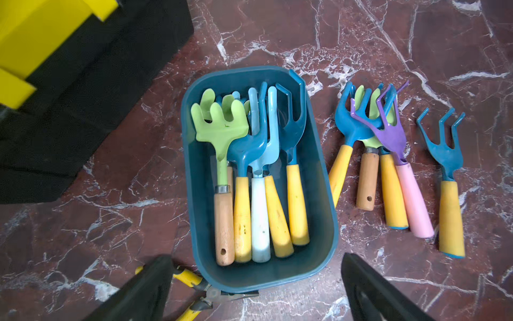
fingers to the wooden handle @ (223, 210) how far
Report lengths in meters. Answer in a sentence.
It measures 0.131 m.
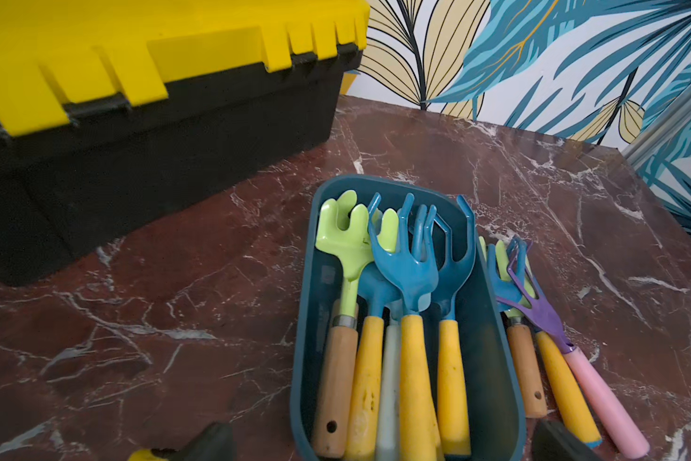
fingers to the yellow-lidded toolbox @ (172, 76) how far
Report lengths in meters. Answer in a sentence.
It measures 0.231 m.
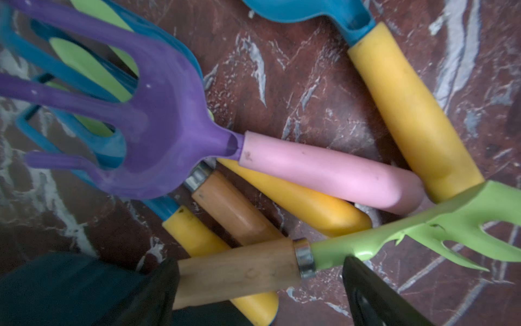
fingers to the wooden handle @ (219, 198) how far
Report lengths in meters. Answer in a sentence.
It measures 0.042 m.
